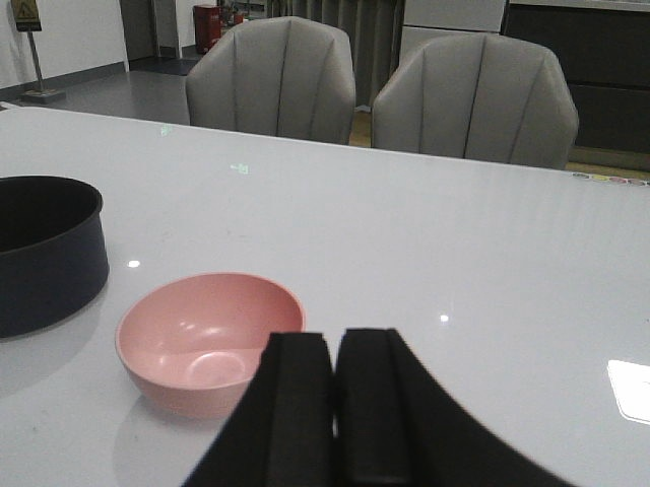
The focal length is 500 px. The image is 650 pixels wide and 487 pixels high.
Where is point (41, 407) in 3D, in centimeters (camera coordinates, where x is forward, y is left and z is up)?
(36.8, 20.4, -12.8)

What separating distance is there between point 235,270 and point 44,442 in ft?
0.801

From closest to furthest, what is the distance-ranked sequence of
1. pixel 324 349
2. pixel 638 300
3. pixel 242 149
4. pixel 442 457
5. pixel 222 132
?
pixel 442 457, pixel 324 349, pixel 638 300, pixel 242 149, pixel 222 132

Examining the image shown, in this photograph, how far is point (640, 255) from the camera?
0.612 meters

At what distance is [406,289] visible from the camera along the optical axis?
526mm

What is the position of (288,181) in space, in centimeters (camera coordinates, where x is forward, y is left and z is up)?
(77.6, 5.1, 7.9)

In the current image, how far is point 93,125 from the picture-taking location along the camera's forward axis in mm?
988

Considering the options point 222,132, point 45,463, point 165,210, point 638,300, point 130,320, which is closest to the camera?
point 45,463

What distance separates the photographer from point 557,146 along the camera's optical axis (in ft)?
3.746

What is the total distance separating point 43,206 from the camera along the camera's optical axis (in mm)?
544

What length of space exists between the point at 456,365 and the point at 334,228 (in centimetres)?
26.4

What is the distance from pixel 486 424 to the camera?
372 millimetres

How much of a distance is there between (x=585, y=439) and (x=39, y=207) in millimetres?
555

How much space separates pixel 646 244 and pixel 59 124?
1005 millimetres

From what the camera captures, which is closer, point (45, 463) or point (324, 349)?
point (324, 349)

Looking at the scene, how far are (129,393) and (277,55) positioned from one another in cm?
119.7

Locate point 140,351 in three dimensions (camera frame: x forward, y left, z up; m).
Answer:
(0.372, 0.134, -0.089)

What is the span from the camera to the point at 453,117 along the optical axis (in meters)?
1.287

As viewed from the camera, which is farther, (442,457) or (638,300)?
(638,300)

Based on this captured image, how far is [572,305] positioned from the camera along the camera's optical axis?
51.3 centimetres

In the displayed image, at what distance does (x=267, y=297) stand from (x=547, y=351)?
0.832ft

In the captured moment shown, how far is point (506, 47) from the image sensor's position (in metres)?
1.247

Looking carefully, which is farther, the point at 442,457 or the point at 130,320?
the point at 130,320
